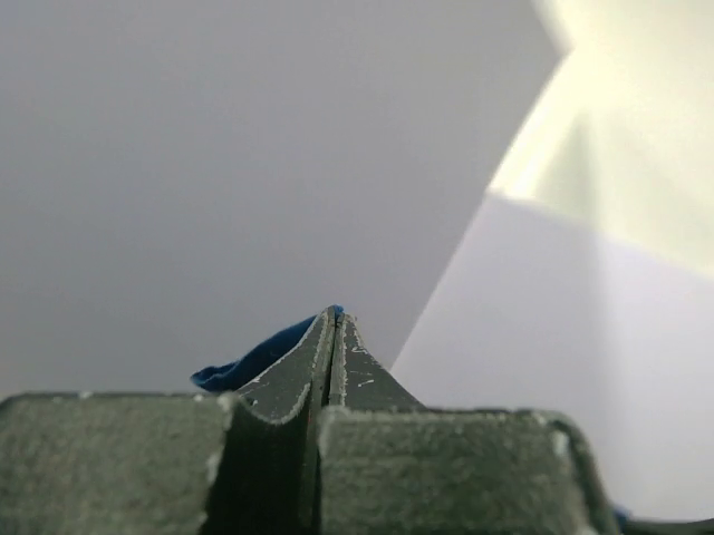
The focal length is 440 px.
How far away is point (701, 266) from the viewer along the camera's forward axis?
0.756 metres

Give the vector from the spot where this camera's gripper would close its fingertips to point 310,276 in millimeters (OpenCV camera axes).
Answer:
(-73, -6, 621)

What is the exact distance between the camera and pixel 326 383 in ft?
0.292

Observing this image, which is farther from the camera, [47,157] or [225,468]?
[47,157]

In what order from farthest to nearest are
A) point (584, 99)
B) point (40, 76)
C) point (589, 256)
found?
point (584, 99) > point (589, 256) > point (40, 76)

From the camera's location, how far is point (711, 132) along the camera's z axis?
795mm

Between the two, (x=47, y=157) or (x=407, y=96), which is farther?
(x=407, y=96)

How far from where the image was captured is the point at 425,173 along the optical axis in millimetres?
836

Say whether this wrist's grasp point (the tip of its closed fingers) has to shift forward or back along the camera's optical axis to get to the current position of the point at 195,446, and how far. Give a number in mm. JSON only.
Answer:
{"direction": "back", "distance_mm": 117}

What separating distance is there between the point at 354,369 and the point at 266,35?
56.0cm

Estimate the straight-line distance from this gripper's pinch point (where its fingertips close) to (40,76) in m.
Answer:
0.462

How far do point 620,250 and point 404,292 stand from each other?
42.6 cm

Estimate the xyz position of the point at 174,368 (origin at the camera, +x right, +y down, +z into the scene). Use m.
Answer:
(-0.281, 0.153, 0.676)

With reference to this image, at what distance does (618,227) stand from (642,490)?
47.4 cm

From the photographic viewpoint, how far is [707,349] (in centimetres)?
68.7

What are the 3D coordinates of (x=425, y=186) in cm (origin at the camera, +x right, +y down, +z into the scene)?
(13.7, -16.4, 85.4)

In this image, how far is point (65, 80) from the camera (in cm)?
43.9

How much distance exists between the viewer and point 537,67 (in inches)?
35.47

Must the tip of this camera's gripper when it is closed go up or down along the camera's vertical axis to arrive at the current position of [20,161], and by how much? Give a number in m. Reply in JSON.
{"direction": "up", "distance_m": 0.130}

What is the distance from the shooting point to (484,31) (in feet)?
2.518

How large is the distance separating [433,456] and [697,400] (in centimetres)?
86.1

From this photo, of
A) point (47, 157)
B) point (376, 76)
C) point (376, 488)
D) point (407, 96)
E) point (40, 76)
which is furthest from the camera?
point (407, 96)

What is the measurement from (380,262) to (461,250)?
24.4 cm

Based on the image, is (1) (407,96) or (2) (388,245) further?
(2) (388,245)

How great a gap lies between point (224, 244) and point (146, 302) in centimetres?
13.3

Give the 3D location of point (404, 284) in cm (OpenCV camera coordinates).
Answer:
(10.6, 3.1, 95.1)

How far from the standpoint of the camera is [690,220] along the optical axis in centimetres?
78.4
